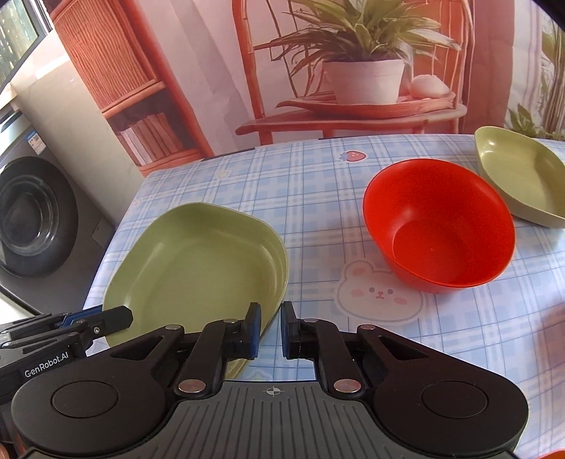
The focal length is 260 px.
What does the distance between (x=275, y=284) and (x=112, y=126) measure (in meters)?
0.537

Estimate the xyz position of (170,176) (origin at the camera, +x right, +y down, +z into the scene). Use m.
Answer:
(-0.156, -0.108, 0.380)

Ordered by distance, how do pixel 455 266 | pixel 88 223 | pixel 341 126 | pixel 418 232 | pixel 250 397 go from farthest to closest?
pixel 88 223, pixel 341 126, pixel 418 232, pixel 455 266, pixel 250 397

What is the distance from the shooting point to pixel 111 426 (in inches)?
1.46

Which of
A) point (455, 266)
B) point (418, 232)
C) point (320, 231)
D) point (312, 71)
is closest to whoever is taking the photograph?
point (455, 266)

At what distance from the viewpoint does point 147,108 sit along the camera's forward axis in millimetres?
430

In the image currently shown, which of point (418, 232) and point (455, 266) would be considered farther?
point (418, 232)

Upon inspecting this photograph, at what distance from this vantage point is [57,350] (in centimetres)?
10.5

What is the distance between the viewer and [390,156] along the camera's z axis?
0.899ft

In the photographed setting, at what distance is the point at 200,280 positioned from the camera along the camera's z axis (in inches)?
7.83

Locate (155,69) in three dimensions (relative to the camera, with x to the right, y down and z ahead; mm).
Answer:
(-207, -317, 361)

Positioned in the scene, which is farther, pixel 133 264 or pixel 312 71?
pixel 312 71

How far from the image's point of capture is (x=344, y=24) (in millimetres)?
290

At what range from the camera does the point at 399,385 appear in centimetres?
5.2

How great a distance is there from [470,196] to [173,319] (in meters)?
0.252

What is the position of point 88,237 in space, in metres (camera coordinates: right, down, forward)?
(-0.869, -0.044, 1.041)

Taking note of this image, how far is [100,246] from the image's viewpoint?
1.119 m

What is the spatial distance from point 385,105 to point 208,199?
354 millimetres

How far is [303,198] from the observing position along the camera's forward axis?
267 mm

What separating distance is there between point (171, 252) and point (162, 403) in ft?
0.649

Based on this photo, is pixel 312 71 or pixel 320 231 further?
pixel 312 71

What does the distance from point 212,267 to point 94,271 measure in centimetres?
116.8

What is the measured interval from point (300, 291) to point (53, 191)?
116.9cm
